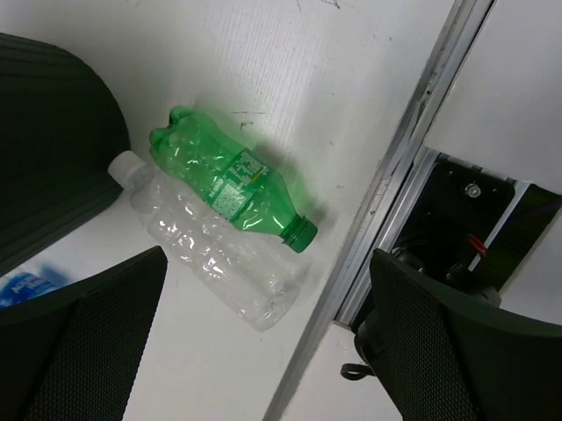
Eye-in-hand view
### Tell me how far into the scene the point at [336, 216] sits, measured from the camera. I need it in centimetres. Tell me briefly.
The camera is 32.7 centimetres from the point at [336, 216].

### Camera distance of the point at [548, 74], in centimetres? Tell me briefly.
24.9 centimetres, roughly.

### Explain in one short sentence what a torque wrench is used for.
A torque wrench is used to tighten bolts or nuts to a set torque.

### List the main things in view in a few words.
green bottle, clear bottle, dark rounded object, metal rail, black gripper fingers

### How far does the green bottle seen at [230, 186] lie from the point of view of this shot, in centimetres? Tell me briefly.
Maybe 27.3 centimetres.

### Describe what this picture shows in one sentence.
A green plastic bottle and a clear plastic bottle lie side by side on a white surface, with black gripper fingers at the bottom and a metal rail beside an opening with dark parts on the right.

### The point at [13, 122] is how far from the camera, in centimetres? Tell me briefly.
The point at [13, 122] sits about 21.8 centimetres away.

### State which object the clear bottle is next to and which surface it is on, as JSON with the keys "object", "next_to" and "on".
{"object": "clear bottle", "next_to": "green bottle", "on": "white surface"}

